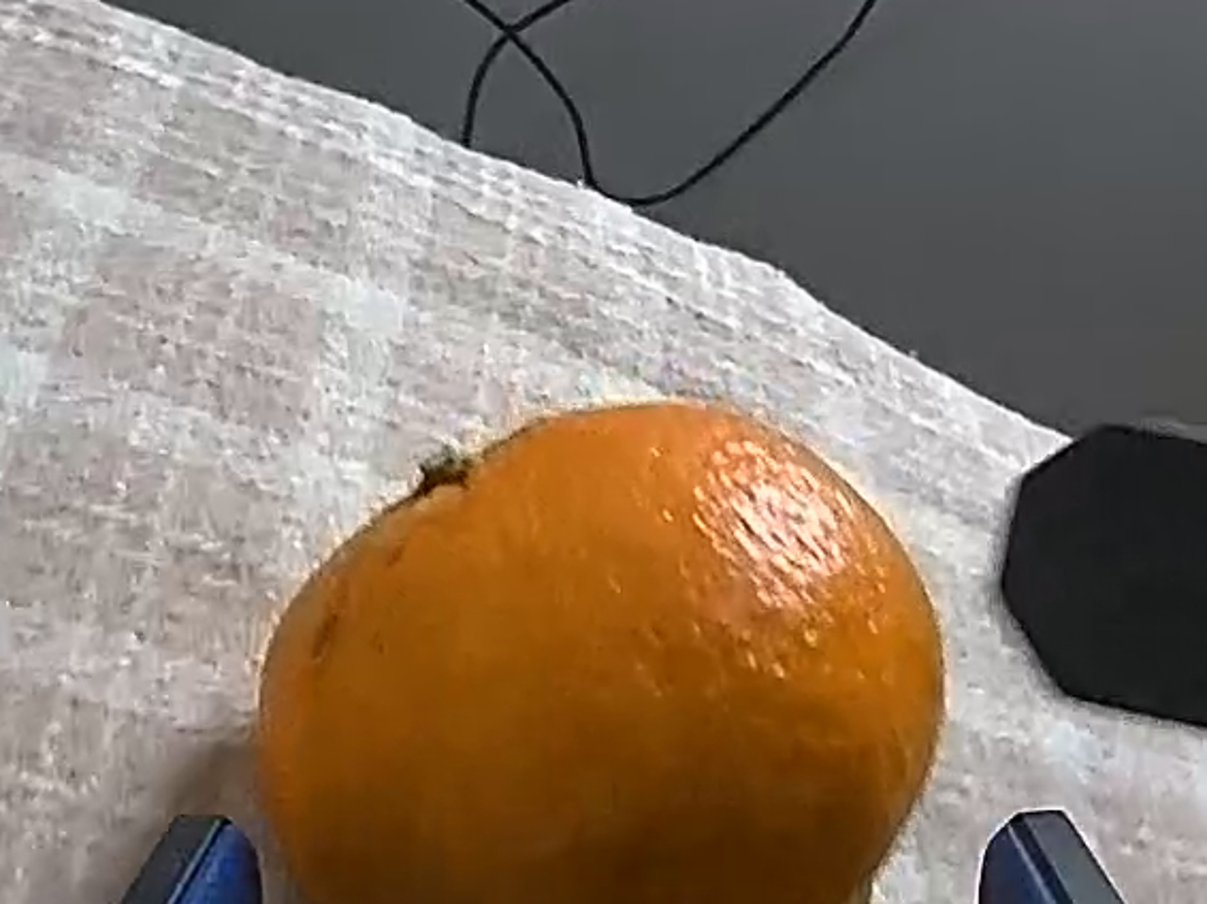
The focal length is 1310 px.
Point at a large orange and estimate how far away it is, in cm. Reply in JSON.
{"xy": [604, 715], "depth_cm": 11.0}
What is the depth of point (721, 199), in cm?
59.5
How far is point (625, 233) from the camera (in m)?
0.255
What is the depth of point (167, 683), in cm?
15.0
